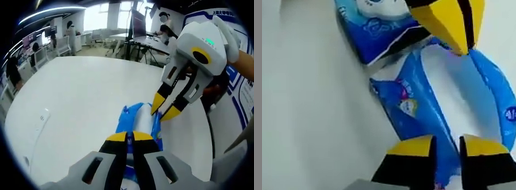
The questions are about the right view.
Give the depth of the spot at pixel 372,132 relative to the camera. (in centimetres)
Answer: Approximately 19.3 centimetres
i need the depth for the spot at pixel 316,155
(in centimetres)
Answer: Approximately 19.7 centimetres
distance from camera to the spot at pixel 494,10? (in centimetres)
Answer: Approximately 20.6 centimetres
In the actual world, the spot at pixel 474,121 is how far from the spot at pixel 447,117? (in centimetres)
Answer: Approximately 2.8 centimetres
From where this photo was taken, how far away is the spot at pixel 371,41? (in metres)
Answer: Approximately 0.184 metres
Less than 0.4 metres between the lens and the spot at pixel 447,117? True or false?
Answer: True
